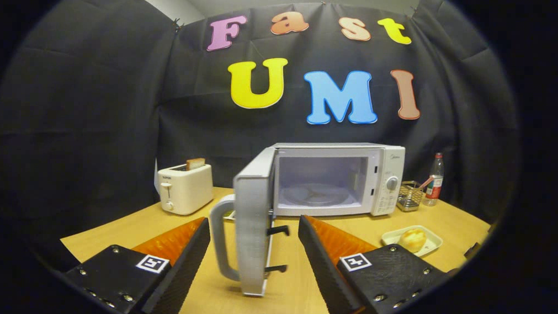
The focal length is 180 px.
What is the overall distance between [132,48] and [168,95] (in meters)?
0.45

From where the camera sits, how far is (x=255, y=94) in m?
0.84

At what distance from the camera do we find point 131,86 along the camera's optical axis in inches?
26.30

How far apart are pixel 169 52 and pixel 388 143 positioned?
147.0cm

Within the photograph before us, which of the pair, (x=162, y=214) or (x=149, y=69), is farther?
(x=149, y=69)

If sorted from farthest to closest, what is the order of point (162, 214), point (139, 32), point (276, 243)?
point (139, 32)
point (162, 214)
point (276, 243)

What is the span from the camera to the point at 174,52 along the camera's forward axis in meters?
0.88

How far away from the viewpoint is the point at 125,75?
60.9 cm

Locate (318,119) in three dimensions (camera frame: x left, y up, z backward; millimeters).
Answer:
(-186, 195, -804)

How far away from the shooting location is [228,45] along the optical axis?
856 millimetres

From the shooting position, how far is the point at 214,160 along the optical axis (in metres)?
0.87

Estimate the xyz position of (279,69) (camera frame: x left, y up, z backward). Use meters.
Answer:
(-0.015, 0.503, -0.818)

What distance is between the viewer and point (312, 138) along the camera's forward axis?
0.81 meters

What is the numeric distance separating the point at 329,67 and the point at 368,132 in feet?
1.35

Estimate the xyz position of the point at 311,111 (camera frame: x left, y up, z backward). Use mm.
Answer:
(-153, 241, -807)

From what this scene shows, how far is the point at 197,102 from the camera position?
866mm

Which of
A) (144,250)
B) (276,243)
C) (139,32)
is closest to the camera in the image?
(144,250)

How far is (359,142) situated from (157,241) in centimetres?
83.5

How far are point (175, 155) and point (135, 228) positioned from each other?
615 millimetres

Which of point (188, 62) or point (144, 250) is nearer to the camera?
point (144, 250)

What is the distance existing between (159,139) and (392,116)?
4.167ft

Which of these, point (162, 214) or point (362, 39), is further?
point (362, 39)

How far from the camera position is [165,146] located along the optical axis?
0.90m
